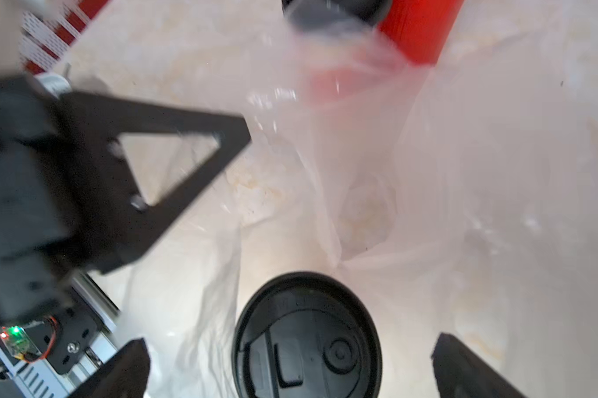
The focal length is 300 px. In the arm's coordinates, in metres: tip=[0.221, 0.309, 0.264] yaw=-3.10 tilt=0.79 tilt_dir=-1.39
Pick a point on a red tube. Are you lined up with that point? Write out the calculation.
Red tube: at (425, 11)
Where the gripper would land if lowered straight down: (317, 315)
Gap right in the image ≈ 0.114 m
Gap up in the image ≈ 0.262 m
Image right, in the arm's axes = (cos(yaw), sin(yaw)) = (cos(-3.10), sin(-3.10)) = (-0.999, -0.042)
Image up, in the arm's axes = (-sin(yaw), cos(yaw)) = (0.042, -0.999)
Move = gap right × image right + gap up × image up = 0.114 × (-0.999, -0.042) + 0.262 × (0.042, -0.999) = (-0.103, -0.267) m
Target = tip + move = (0.221, 0.309) + (-0.103, -0.267) = (0.118, 0.042) m
Length of the move = √((-0.103)² + (-0.267)²) = 0.286 m
Lined up (within 0.02 m)? 0.286 ≥ 0.02, so no
